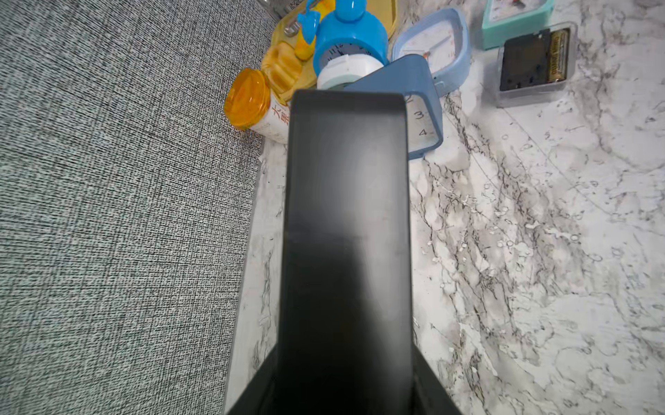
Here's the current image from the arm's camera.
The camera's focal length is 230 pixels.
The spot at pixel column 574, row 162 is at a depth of 21.6 centimetres.
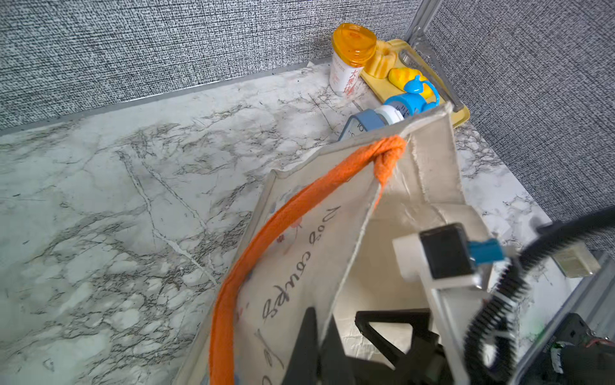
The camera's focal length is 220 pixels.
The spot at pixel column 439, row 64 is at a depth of 64.5 centimetres.
